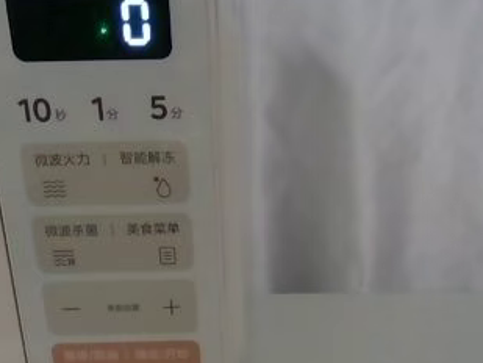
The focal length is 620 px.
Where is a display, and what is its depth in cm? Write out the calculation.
Location: (58, 21)
Edge pixels: (10, 23), (170, 19)
Size in pixels = sqrt((170 - 10)**2 + (23 - 19)**2) = 160 px
Physical size ~ 5.2 cm
Depth = focal length * physical size / size in pixels = 620 * 5.2 / 160 = 20.1 cm
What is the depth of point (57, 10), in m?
0.198
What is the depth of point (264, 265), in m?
0.602
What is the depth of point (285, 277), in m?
0.607
